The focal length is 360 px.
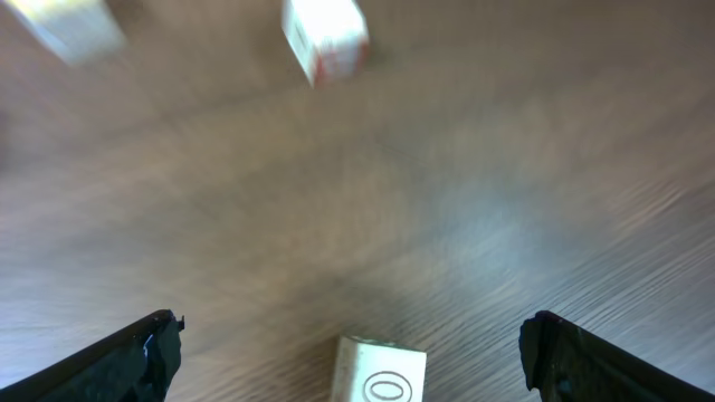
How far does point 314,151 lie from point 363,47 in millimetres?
70

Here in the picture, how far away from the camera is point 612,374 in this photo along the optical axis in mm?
66

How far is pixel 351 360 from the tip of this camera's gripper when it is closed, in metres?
0.05

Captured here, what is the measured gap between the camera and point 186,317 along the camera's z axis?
152 mm

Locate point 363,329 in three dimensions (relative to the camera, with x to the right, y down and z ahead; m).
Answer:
(0.003, 0.059, 0.167)

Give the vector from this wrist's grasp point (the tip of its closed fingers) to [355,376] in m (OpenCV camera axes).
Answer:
(0.000, 0.031, 0.038)

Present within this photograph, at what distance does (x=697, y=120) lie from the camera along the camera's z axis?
254 mm

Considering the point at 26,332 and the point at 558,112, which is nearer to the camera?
the point at 26,332

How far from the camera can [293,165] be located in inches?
7.04

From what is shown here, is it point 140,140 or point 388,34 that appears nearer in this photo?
point 140,140

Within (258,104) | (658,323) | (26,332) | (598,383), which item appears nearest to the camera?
(598,383)

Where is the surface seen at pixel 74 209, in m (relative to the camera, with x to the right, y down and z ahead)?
(-0.121, 0.003, 0.153)

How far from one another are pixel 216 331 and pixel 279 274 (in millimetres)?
35

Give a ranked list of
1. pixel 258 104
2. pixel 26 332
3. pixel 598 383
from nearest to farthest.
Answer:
1. pixel 598 383
2. pixel 26 332
3. pixel 258 104

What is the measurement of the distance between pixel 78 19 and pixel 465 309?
8.74 inches

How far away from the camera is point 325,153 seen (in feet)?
0.60

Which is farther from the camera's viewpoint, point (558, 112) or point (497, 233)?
point (558, 112)

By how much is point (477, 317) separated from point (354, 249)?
0.07m

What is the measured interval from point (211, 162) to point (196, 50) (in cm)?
6.0

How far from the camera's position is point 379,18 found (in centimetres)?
21.2

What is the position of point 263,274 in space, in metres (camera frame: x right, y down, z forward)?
(-0.043, 0.033, 0.163)

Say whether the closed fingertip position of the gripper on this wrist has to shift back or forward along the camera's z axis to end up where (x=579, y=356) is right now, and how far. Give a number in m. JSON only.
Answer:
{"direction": "back", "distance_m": 0.020}

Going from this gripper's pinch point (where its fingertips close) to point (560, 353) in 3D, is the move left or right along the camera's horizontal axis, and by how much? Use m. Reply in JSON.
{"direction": "right", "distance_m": 0.048}

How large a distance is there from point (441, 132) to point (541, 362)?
5.36 inches

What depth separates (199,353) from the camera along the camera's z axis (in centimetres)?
15.0

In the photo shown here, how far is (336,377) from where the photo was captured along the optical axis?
0.509 feet

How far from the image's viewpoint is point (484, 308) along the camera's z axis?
0.18 meters
